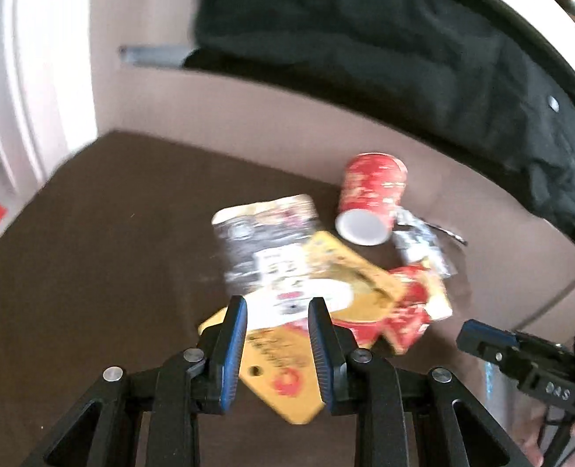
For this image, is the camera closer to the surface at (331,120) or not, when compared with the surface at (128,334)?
No.

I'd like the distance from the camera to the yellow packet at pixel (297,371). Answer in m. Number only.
0.151

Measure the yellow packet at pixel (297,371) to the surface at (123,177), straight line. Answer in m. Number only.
0.230

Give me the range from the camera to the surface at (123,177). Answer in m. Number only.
0.227

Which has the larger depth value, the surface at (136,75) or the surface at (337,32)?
surface at (136,75)

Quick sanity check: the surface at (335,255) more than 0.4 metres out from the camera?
No.

